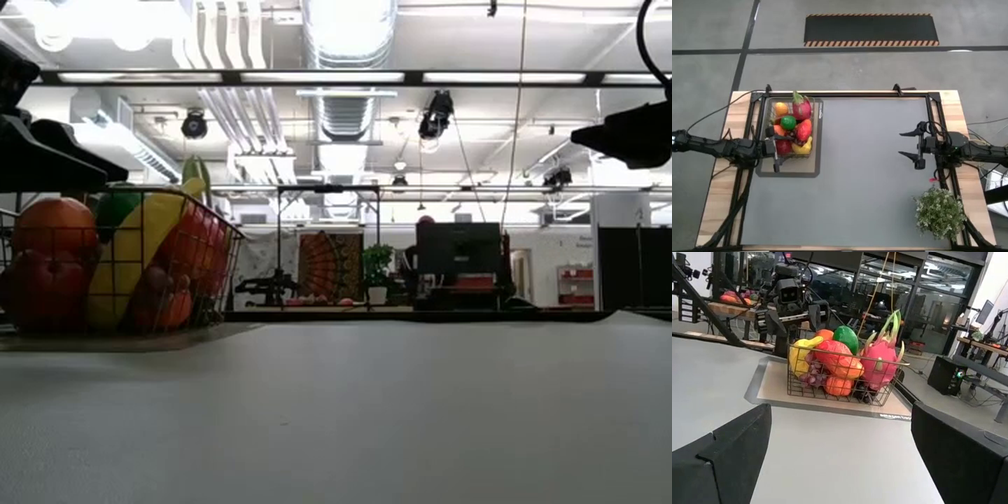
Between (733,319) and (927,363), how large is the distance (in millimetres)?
4059

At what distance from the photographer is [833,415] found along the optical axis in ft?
1.551

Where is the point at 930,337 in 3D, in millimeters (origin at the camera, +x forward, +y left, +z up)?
(5305, -2058, 937)

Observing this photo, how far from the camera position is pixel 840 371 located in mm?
492

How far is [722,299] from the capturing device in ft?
5.504

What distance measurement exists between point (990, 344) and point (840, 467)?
141.07 inches

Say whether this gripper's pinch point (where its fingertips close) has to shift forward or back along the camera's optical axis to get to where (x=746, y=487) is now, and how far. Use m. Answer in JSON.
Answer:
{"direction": "back", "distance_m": 0.033}

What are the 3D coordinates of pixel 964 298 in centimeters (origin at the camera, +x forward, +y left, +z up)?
(513.9, -273.0, 176.9)

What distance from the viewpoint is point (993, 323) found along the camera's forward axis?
354.3 cm

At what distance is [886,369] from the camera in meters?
0.505

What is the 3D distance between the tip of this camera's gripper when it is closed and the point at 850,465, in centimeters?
26.8

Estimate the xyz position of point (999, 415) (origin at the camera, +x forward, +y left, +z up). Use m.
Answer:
(2.836, -1.912, -0.457)

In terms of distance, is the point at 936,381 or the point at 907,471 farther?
the point at 936,381

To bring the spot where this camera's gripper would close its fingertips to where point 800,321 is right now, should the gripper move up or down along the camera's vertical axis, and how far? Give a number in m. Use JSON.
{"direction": "up", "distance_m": 0.158}

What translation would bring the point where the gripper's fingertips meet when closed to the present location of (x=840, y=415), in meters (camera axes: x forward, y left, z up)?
(0.369, 0.003, -0.061)

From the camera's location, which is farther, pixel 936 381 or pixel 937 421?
pixel 936 381

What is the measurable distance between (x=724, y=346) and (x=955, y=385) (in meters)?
3.283

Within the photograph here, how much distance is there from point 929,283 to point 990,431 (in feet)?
11.552

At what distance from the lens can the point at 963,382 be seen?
11.978 ft

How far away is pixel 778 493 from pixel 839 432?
171 millimetres

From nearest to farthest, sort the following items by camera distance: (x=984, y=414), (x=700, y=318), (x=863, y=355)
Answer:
(x=863, y=355)
(x=700, y=318)
(x=984, y=414)

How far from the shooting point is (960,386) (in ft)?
11.969

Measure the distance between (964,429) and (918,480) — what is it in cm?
32.2

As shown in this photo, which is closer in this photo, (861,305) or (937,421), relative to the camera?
(937,421)

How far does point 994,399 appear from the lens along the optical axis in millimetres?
3366

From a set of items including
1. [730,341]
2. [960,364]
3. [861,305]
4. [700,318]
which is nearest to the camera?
[730,341]

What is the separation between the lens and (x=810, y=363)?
49.3 cm
